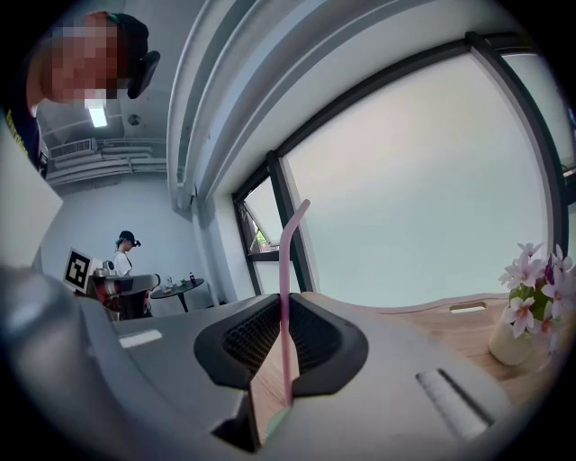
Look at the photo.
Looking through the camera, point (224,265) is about 1.68m away.
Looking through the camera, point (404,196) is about 0.55m away.
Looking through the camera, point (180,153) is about 1.99m away.
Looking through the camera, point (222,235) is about 1.59m away.
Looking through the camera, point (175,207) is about 1.99m away.
